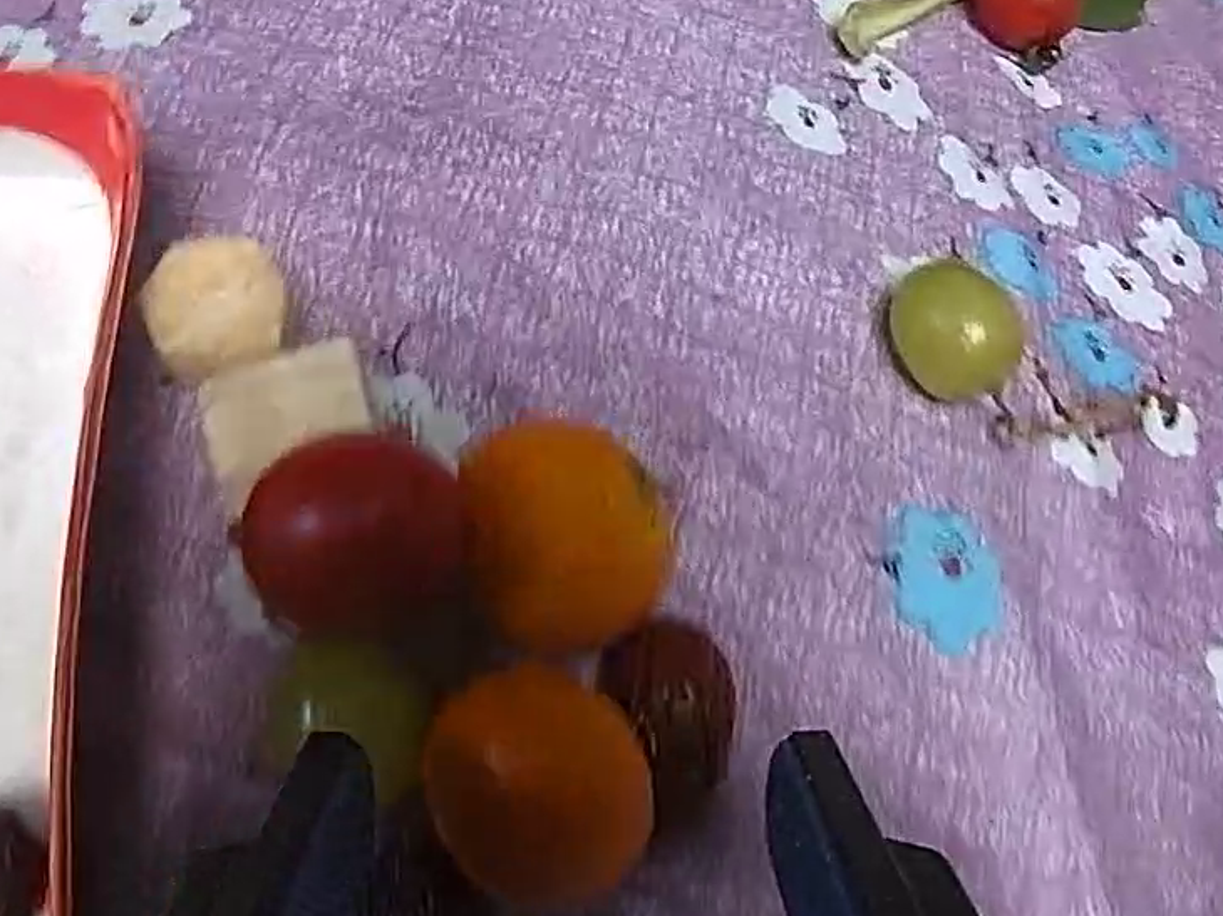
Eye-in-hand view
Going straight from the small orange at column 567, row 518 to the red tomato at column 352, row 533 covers 1.2 inches.
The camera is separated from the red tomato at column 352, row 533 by 5.1 inches.
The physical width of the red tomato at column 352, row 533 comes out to 1.2 inches.
